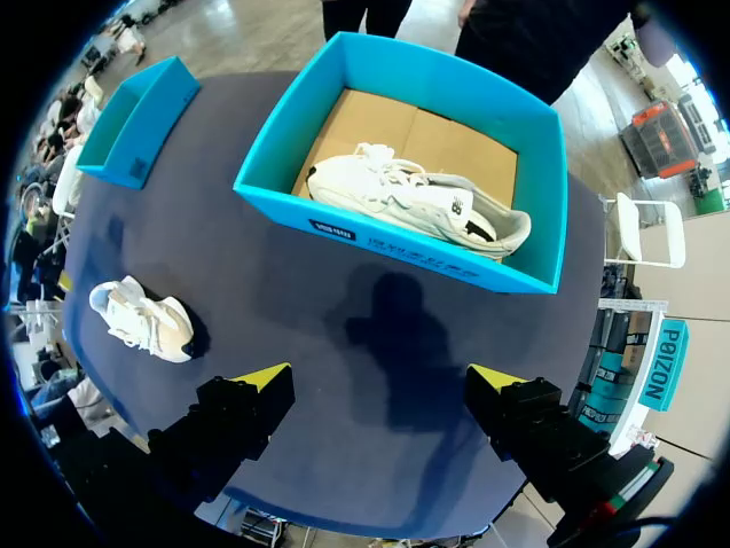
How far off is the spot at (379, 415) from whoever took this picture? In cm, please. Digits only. 33.6
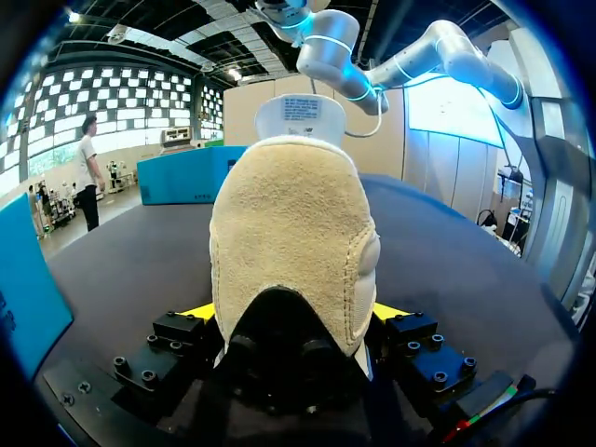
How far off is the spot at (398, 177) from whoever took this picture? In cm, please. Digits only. 197.0
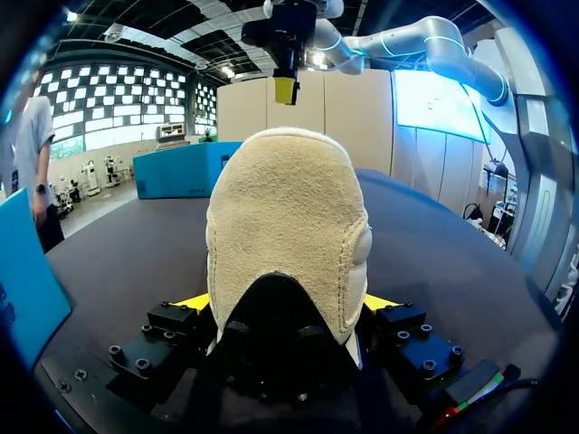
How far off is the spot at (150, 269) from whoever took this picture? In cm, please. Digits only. 17.9
